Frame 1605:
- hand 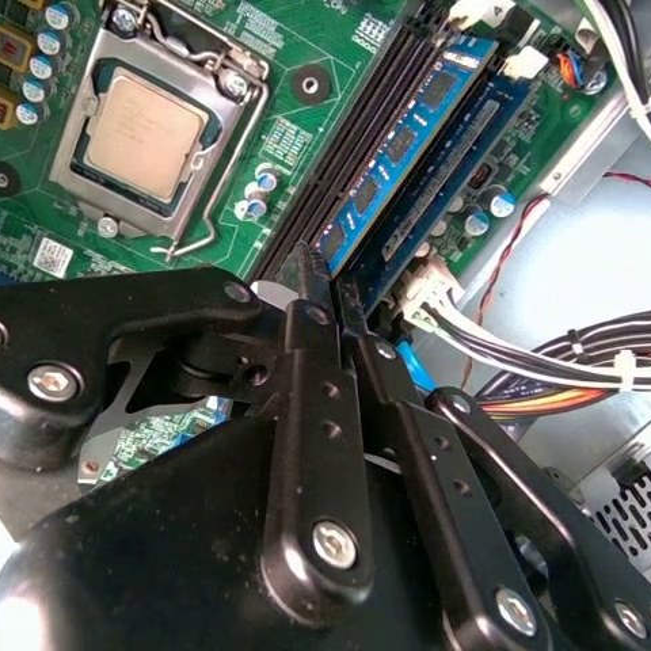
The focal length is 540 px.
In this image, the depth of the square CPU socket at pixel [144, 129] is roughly 16 cm.
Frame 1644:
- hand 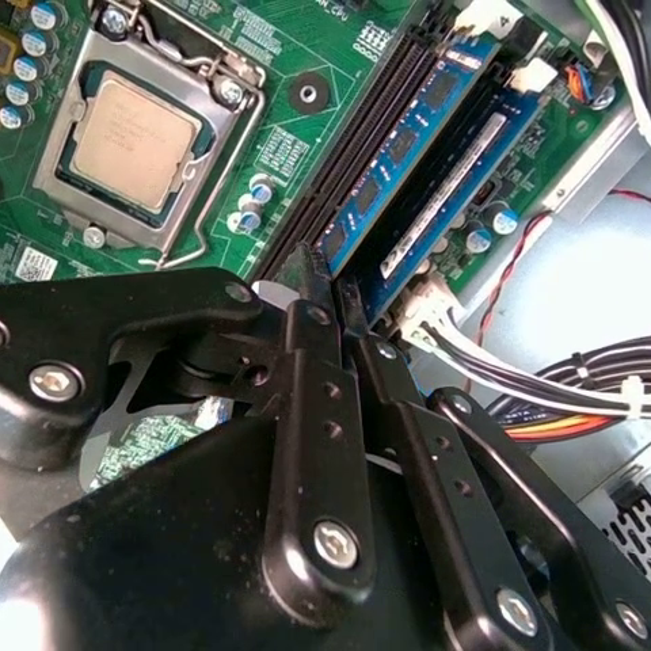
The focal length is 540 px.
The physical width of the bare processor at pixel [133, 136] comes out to 3 cm.
